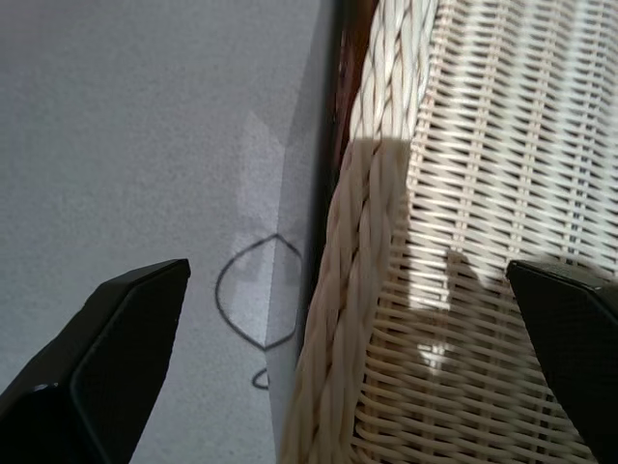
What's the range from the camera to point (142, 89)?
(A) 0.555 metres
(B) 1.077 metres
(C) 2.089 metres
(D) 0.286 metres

A

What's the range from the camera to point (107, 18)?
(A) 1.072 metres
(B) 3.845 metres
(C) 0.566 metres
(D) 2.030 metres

C

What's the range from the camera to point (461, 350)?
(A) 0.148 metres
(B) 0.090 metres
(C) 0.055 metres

A

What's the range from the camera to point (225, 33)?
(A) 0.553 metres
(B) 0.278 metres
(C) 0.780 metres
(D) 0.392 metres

A

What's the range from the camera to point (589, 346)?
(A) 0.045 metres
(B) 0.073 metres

B

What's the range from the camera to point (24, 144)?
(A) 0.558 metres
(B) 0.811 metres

A

